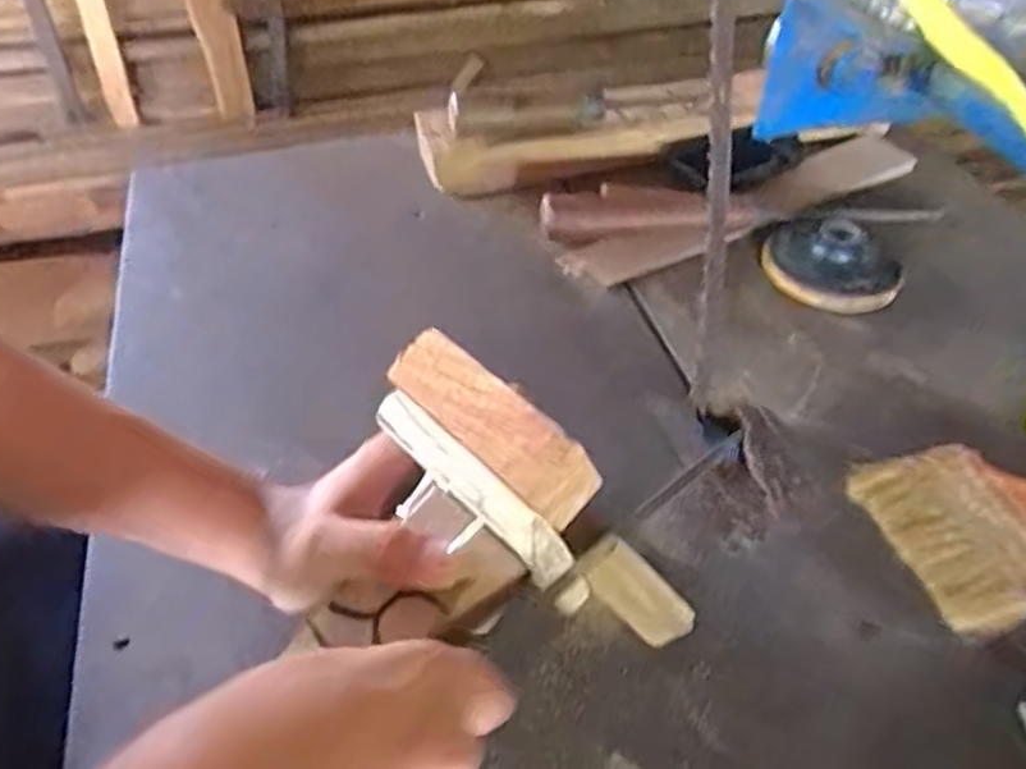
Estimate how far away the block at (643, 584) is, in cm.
34.5
